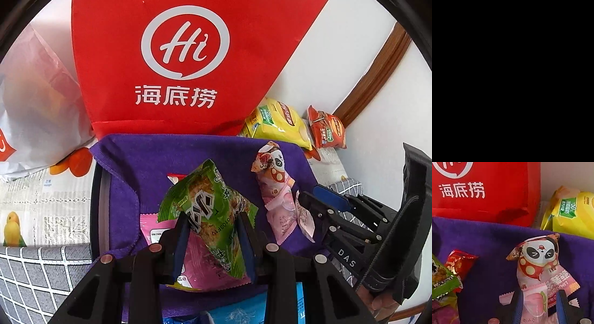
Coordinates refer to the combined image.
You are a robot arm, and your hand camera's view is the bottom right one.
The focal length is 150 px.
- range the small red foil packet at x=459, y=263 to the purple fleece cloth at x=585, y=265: 17.8 centimeters.
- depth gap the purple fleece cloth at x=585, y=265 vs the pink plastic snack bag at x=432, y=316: 5.0 centimeters.
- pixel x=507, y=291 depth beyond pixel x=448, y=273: 5.4 centimeters.
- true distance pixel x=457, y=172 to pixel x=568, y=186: 20.6 centimeters.
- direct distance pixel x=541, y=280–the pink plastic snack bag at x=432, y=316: 13.3 centimeters.
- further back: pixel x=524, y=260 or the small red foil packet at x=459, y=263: The small red foil packet at x=459, y=263.
